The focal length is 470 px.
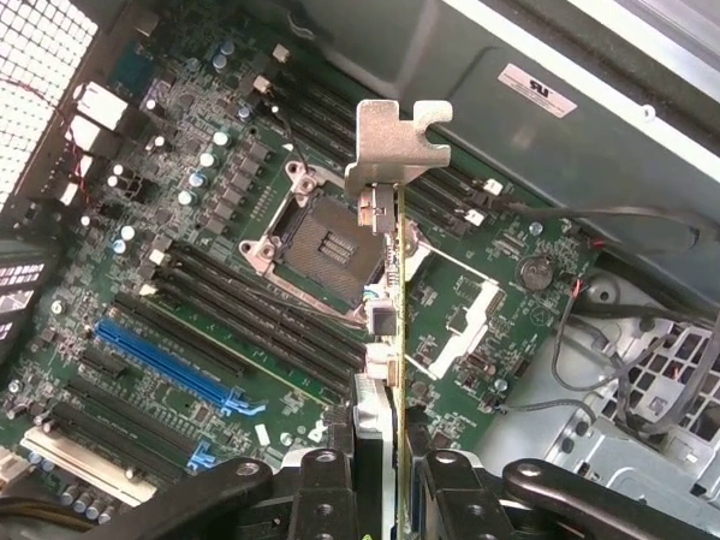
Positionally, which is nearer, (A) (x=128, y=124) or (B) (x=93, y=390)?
(A) (x=128, y=124)

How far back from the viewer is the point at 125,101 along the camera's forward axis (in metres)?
0.259

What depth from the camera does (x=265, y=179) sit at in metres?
0.286

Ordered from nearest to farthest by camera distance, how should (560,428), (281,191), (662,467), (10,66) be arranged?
(10,66)
(662,467)
(281,191)
(560,428)

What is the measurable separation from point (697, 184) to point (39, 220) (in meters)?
0.323

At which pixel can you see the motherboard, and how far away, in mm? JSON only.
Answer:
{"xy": [207, 288], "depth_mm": 287}

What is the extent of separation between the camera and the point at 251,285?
28.8 centimetres

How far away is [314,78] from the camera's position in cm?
28.3

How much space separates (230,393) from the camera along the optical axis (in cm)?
28.9

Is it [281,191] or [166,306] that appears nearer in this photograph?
[166,306]

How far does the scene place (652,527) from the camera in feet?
0.274

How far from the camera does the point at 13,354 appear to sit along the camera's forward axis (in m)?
0.289

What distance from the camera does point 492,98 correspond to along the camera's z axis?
0.212 meters

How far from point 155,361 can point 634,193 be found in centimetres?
27.3

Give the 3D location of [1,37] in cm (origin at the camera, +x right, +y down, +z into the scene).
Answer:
(-14.8, -9.6, 19.3)

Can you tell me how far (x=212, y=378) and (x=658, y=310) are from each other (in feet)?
0.969

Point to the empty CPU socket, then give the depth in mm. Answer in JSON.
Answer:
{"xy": [315, 238], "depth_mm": 289}

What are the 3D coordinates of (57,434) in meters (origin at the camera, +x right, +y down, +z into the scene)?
(-0.191, 0.104, 0.288)

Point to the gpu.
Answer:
[396,288]

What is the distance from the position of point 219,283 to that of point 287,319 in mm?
47
